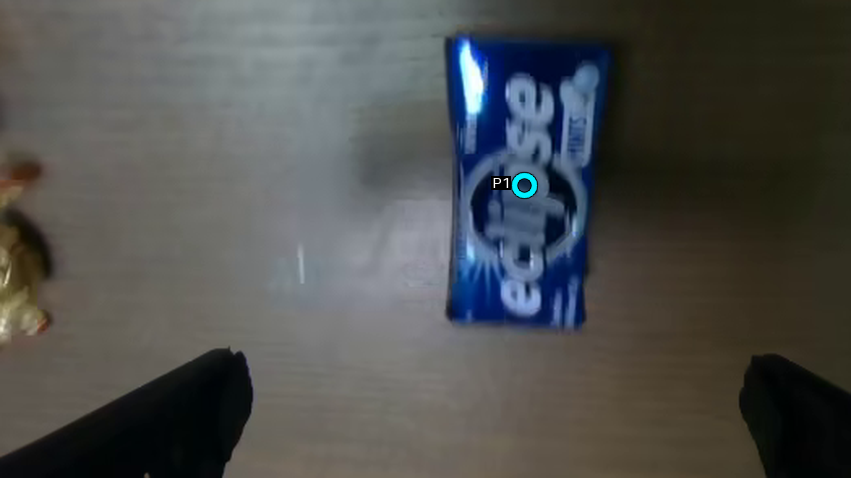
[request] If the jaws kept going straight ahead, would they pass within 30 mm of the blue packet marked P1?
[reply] yes
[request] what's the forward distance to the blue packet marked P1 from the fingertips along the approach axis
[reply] 40 mm
